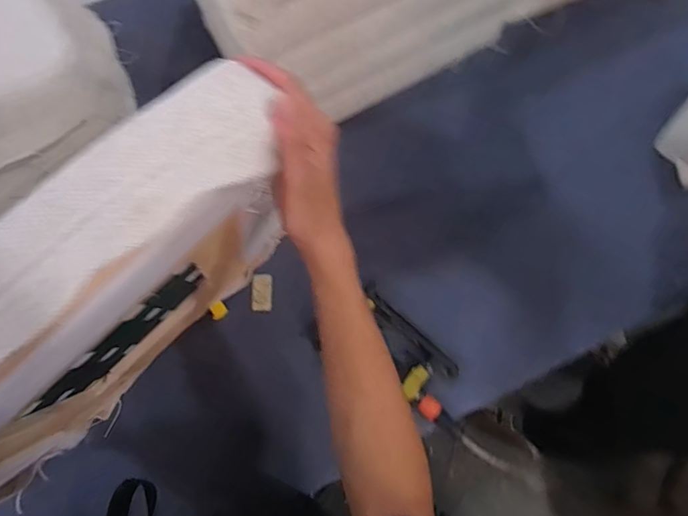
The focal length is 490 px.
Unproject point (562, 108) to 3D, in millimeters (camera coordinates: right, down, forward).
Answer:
(432, -297, 1024)

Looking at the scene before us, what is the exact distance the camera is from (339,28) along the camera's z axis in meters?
0.710

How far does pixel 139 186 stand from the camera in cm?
30.4

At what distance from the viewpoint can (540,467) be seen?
1488 millimetres

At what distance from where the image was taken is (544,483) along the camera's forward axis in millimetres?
1478

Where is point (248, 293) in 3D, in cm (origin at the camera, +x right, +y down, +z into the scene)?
(-15.9, 6.0, 81.1)

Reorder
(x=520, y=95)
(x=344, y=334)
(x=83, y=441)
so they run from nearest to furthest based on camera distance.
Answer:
(x=344, y=334) → (x=83, y=441) → (x=520, y=95)

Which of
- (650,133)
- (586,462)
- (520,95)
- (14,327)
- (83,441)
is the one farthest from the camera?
(586,462)

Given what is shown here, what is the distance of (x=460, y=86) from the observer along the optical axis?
980 mm

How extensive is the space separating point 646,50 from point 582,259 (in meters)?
0.464

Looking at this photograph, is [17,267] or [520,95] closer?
[17,267]

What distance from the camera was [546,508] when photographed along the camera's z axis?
4.871 ft

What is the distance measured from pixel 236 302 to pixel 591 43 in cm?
84.9

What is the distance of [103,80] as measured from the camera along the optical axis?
27.48 inches

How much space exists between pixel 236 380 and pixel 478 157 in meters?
0.567

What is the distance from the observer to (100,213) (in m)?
0.301

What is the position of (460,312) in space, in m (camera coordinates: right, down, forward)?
(0.180, 0.085, 0.787)

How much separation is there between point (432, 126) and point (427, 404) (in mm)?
500

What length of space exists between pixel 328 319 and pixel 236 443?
1.501 feet

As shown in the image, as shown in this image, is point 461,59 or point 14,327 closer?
point 14,327

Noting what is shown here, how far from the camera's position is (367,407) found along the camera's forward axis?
0.402m

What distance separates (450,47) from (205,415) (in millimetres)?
798

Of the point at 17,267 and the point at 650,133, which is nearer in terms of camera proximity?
the point at 17,267
